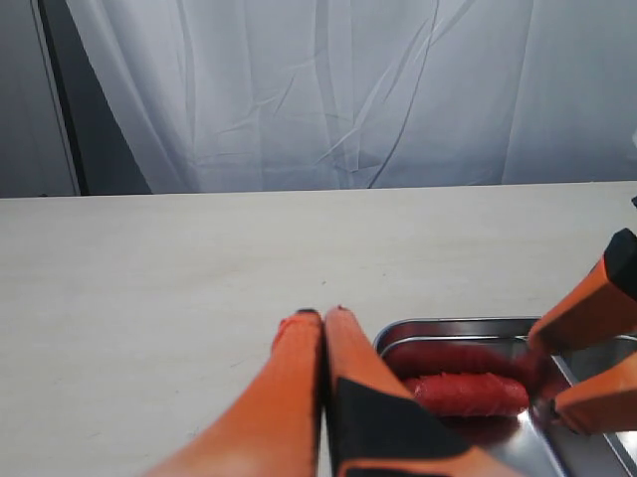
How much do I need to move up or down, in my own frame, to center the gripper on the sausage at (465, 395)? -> 15.3 centimetres down relative to the gripper axis.
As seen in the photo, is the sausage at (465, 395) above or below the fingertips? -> In the photo, the sausage at (465, 395) is below the fingertips.
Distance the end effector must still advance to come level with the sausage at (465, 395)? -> 16.3 centimetres ahead.
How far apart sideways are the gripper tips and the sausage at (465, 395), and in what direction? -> 9.6 centimetres right to line up with the sausage at (465, 395).
